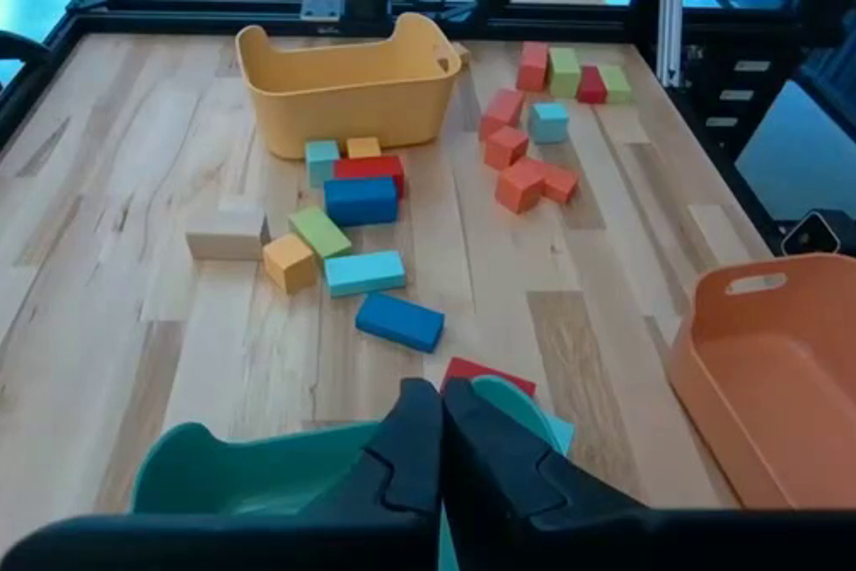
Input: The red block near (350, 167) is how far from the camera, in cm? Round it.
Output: Its depth is about 49 cm.
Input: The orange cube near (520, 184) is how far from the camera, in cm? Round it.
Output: Its depth is about 49 cm.
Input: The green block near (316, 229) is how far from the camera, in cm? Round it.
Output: Its depth is about 46 cm.
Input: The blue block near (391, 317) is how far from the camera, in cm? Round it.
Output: Its depth is about 40 cm.
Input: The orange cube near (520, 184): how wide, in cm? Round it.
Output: About 4 cm, judging by the image.
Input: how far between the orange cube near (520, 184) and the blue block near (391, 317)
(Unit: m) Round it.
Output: I'd say 0.18 m.
